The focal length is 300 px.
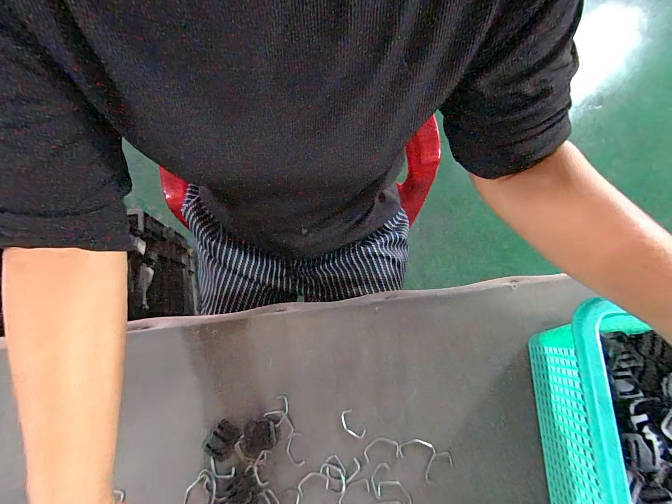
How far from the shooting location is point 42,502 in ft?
0.662

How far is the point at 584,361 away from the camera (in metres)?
0.244

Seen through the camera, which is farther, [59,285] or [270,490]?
[270,490]

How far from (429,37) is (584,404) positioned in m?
0.365

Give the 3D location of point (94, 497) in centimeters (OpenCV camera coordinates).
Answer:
(-17.5, 17.8, 21.5)

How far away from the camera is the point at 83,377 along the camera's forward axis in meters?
0.233

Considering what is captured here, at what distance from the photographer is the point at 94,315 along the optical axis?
0.248m

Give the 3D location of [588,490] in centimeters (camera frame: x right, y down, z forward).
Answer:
(21.0, 19.8, 24.6)

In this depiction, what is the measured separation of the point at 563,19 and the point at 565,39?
1.3cm

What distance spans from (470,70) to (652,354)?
328mm

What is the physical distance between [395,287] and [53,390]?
0.419 m

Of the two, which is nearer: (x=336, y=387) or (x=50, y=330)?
(x=50, y=330)

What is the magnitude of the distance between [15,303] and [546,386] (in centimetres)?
47.8

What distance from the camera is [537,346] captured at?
323 mm

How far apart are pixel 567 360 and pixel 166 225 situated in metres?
0.613

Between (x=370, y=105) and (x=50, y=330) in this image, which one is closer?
(x=50, y=330)

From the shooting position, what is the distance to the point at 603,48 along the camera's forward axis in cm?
30.7

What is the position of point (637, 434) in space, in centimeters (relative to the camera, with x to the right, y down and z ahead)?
(27.3, 16.5, 26.8)

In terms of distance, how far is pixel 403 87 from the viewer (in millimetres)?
336

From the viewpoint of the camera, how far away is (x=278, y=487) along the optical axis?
12.46 inches

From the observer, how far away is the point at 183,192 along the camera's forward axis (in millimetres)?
508
